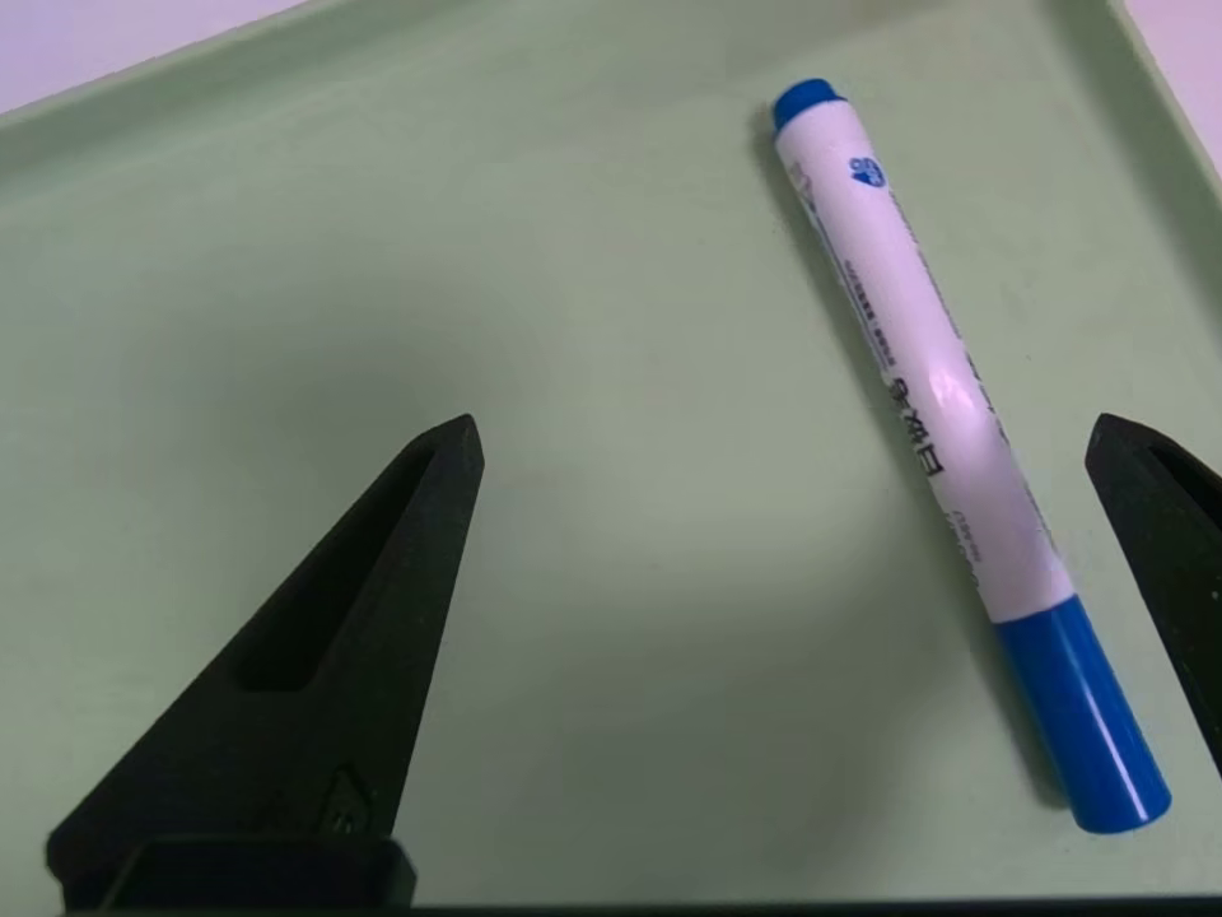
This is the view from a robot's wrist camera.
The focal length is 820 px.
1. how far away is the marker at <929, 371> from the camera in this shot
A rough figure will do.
6 inches
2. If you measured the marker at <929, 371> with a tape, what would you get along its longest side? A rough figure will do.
6 inches
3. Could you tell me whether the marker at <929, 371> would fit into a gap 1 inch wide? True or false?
true
